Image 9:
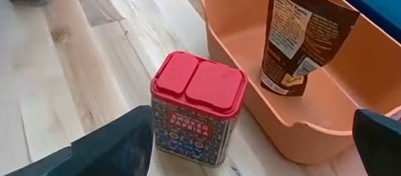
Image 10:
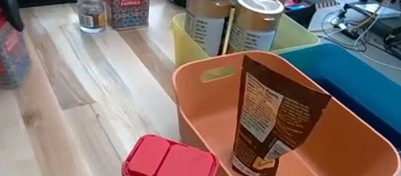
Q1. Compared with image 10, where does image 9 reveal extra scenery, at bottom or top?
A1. Bottom

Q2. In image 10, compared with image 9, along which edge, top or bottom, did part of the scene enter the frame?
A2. Top

